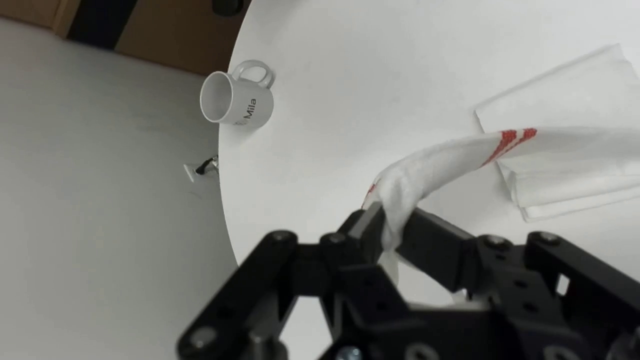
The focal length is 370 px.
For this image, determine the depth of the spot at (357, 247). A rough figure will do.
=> 122 mm
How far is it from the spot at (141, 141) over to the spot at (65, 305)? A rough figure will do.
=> 562 mm
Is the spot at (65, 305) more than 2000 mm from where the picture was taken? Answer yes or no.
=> no
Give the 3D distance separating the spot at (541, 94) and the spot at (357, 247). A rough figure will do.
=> 404 mm
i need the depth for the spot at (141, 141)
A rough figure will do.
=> 1171 mm
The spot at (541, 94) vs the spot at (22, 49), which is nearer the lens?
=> the spot at (541, 94)
